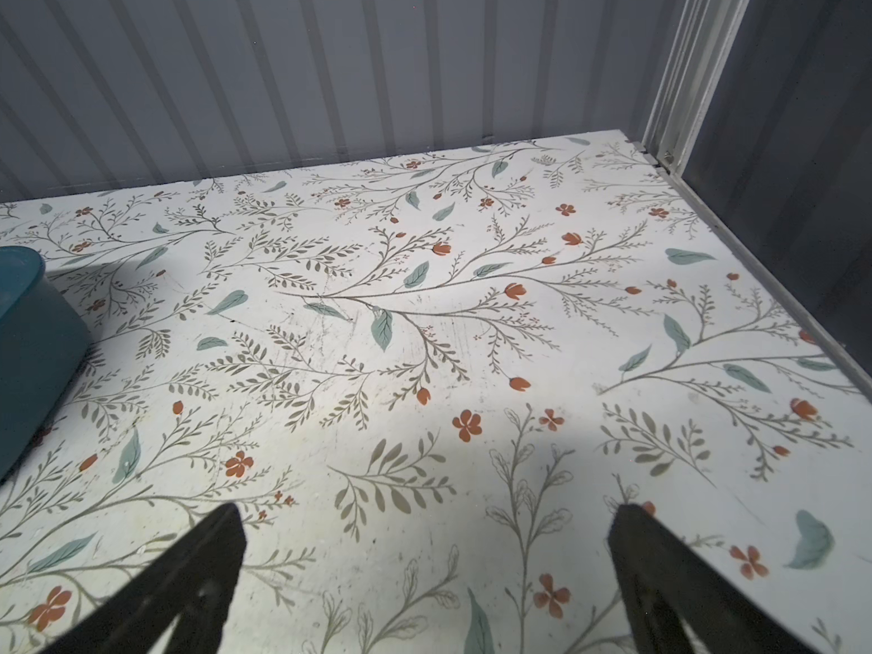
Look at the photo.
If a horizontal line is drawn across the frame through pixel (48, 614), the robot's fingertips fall above it.
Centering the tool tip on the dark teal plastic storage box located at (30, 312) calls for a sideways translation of 24cm left.
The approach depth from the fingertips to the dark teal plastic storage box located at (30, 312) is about 14cm.
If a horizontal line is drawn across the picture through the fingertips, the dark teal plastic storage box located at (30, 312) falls above it.
